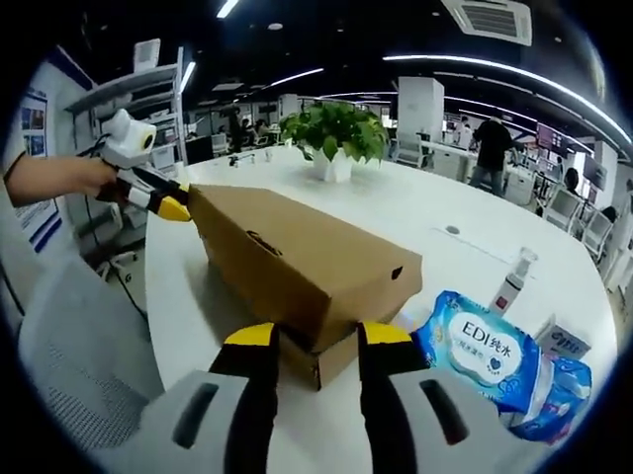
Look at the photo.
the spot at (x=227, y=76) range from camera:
3.911 m
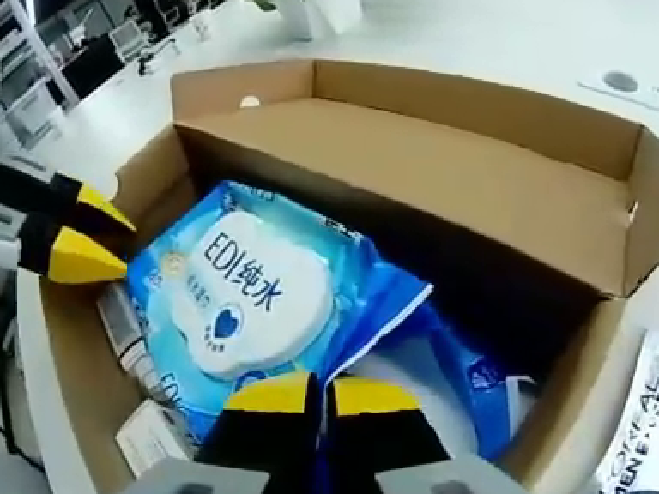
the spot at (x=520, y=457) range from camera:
0.074 m
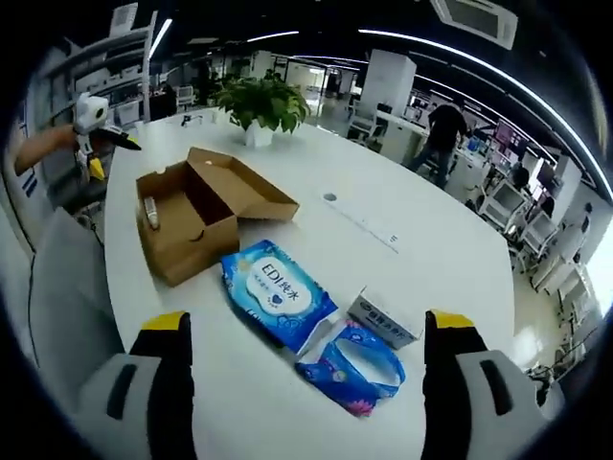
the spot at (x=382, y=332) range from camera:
0.266 m
